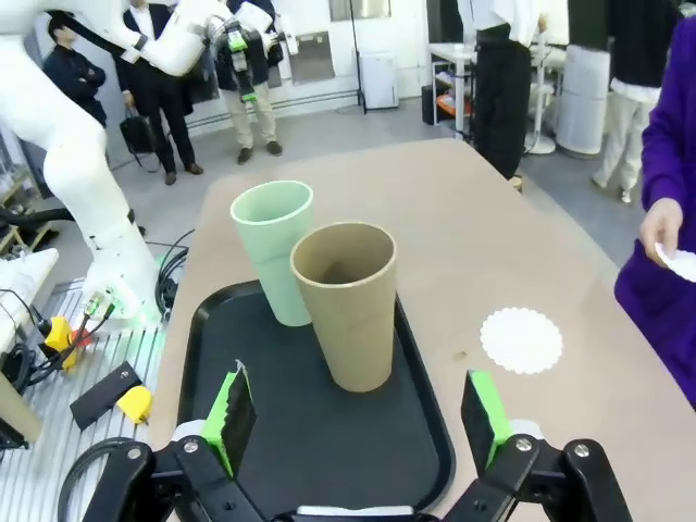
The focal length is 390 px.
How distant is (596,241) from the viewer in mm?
1829

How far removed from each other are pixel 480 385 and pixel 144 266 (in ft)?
2.450

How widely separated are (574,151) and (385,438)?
2986mm

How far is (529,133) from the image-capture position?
8.624ft

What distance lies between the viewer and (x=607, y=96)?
243.0 centimetres

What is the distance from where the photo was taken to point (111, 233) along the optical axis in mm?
633

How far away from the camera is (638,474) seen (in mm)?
263

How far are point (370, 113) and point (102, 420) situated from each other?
12.183 ft

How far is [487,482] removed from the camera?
3.04 inches

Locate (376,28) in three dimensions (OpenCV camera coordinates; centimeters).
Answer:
(23.0, -236.6, 334.2)

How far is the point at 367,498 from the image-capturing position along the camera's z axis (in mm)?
297

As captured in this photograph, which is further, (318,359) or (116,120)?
(116,120)

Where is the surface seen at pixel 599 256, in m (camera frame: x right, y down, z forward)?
(1.258, -0.077, 1.740)

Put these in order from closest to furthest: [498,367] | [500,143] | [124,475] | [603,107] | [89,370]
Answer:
[124,475] < [498,367] < [89,370] < [500,143] < [603,107]

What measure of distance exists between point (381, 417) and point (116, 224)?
587 mm

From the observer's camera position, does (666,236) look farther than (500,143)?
No

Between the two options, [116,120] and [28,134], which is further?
[116,120]

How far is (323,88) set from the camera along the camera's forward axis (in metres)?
3.719

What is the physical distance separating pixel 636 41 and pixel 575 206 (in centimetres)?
109.3

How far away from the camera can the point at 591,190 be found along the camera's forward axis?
2219 millimetres

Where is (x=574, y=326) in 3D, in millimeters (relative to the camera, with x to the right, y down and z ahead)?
(264, 66, 416)

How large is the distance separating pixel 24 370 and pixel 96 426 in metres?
0.222

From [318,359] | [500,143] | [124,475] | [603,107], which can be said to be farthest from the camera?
[603,107]
